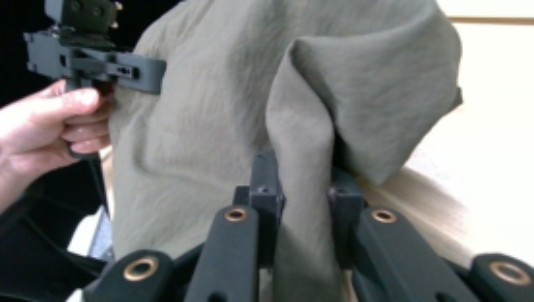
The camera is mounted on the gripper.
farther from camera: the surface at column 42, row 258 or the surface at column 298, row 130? the surface at column 42, row 258
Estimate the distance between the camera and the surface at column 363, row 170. 0.092 meters
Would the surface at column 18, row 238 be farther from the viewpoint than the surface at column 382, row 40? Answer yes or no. yes
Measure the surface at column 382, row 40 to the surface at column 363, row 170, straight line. 0.041 meters
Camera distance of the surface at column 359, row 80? 0.080 meters
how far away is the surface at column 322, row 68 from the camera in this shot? 0.084 meters
